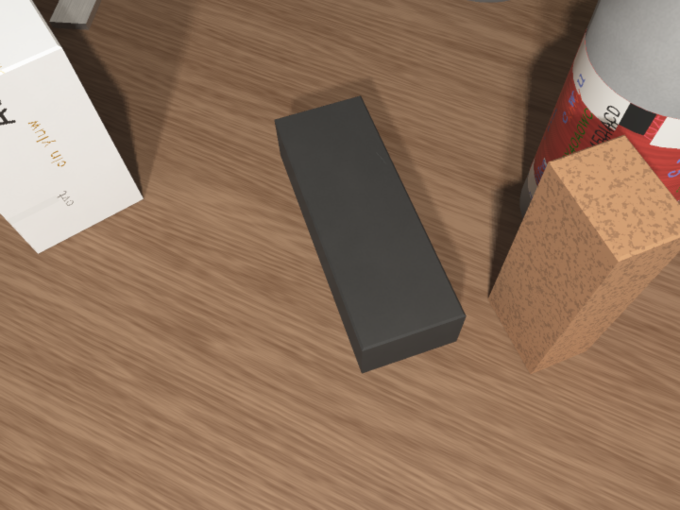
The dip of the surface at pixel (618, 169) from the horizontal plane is 0 deg.
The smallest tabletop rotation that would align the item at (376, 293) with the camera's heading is 16 deg.
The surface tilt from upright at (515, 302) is 0 deg.
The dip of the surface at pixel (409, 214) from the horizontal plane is 1 deg.
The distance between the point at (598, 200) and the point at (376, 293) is 3.4 in.
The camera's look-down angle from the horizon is 61 deg.
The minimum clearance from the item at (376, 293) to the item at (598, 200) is 0.7 in.
